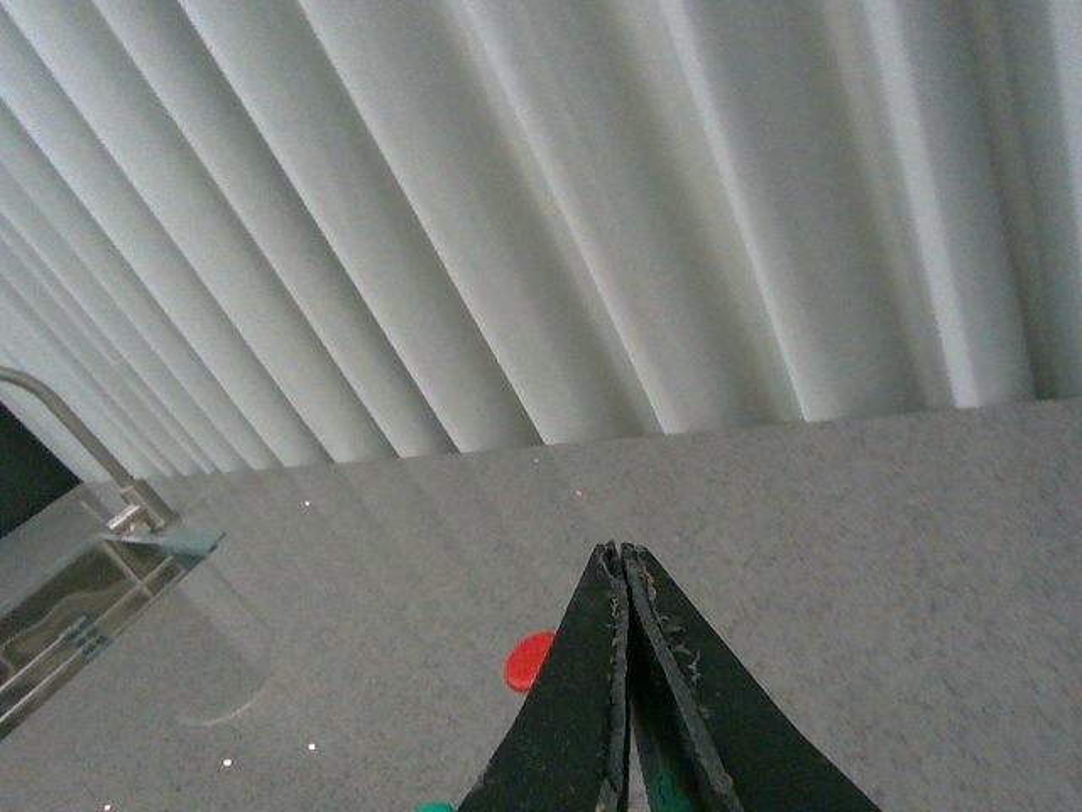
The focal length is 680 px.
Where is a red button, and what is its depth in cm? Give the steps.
Position in the image: (519, 672)
Endpoints: (512, 689), (538, 634)
Span in pixels = √((538 - 512)² + (689 - 634)²) = 61 px
Physical span ≈ 3.2 cm
Distance from the camera = focal length × physical span / span in pixels = 680 × 3.2 / 61 = 35.7 cm
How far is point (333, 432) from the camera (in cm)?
96.2
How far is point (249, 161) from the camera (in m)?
0.69
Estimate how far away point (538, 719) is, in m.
0.07
